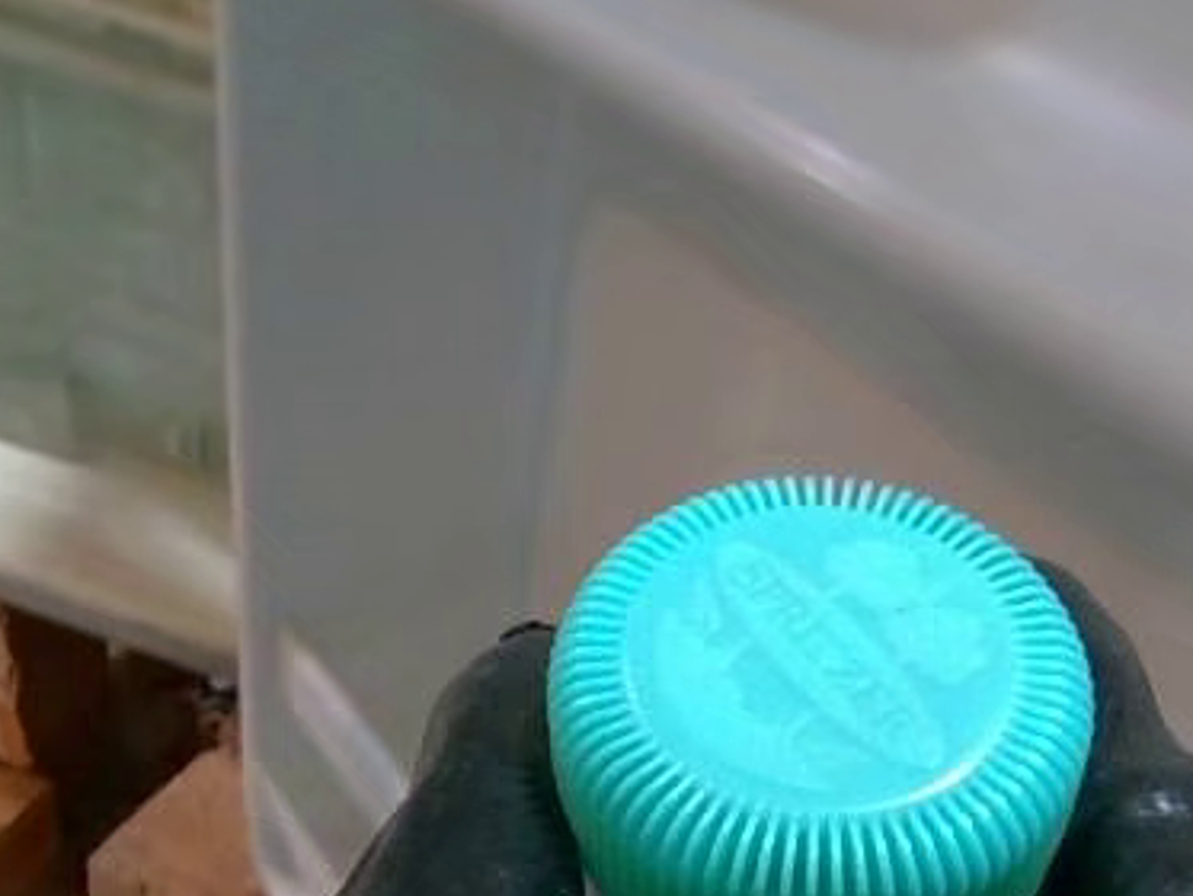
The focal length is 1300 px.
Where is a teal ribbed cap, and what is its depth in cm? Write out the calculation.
Location: (820, 692)
Endpoints: (554, 752), (1085, 752)
Apparent size = 1085 - 554 = 531 px
Actual size ≈ 3.0 cm
Depth = focal length * actual size / apparent size = 1300 * 3.0 / 531 = 7.3 cm
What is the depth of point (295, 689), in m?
0.404
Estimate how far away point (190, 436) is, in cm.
67.4
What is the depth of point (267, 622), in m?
0.399
